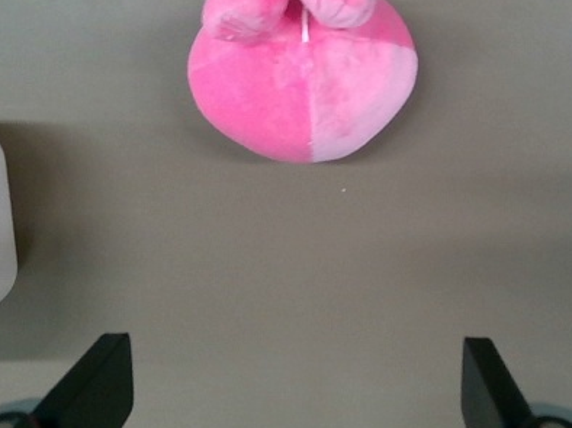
Which way and how far, on each of its three axes, should the hand travel to reach the toy?
Left 0.014 m, up 0.095 m and forward 0.250 m.
